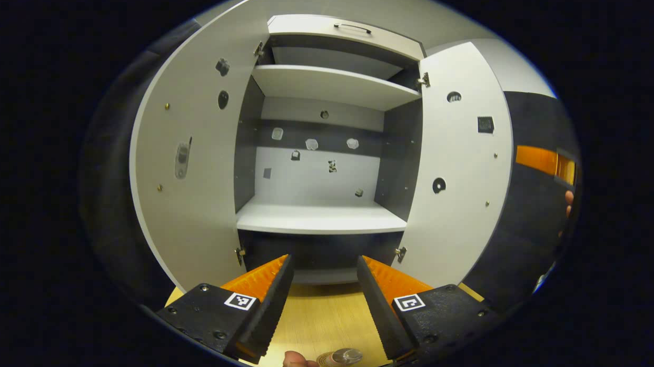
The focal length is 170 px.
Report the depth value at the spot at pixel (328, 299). 16.7 inches
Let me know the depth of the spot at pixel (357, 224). 16.2 inches
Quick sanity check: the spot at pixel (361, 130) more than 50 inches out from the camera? no
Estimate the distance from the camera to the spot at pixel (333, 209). 20.5 inches
